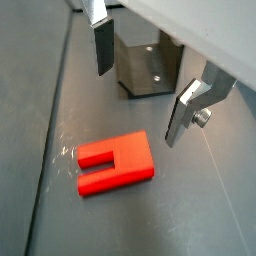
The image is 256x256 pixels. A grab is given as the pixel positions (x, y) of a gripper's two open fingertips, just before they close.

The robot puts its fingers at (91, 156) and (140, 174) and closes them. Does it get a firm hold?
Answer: No

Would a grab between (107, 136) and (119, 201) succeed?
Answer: Yes

